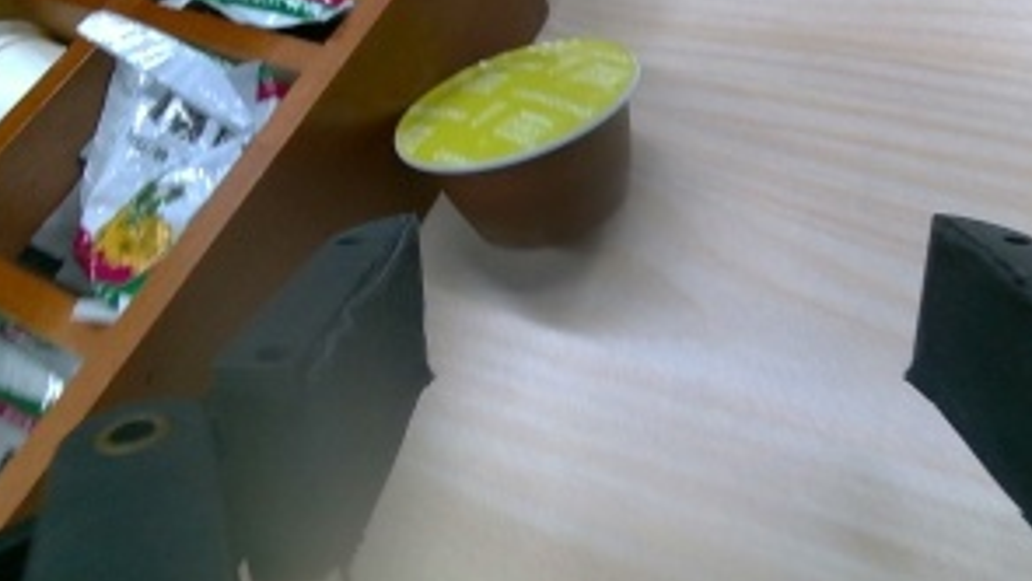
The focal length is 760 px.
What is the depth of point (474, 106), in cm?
16.3
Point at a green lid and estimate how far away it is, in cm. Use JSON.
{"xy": [529, 99], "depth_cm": 16.1}
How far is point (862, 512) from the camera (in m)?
0.14
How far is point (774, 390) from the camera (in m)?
0.15
